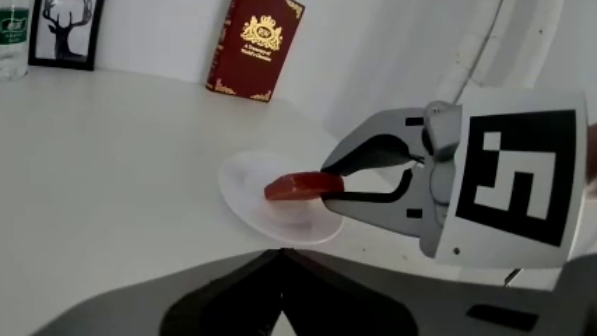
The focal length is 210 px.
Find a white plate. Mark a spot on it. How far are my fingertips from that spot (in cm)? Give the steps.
Where the fingertips would meet: pixel (287, 237), depth ≈ 11.0 cm
White plate: pixel (245, 174), depth ≈ 25.1 cm
Ahead = object depth - fingertip depth = 25.1 - 11.0 = 14.1 cm
Right of the fingertips ≈ -4.1 cm
Down from the fingertips ≈ -1.3 cm
Total distance = √(ahead² + right² + down²) = √(14.1² + (-4.1)² + (-1.3)²) = 14.7 cm
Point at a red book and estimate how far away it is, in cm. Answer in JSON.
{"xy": [260, 27], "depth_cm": 46.6}
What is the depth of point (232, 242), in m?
0.167
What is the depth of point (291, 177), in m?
0.183
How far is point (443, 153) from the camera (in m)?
0.101
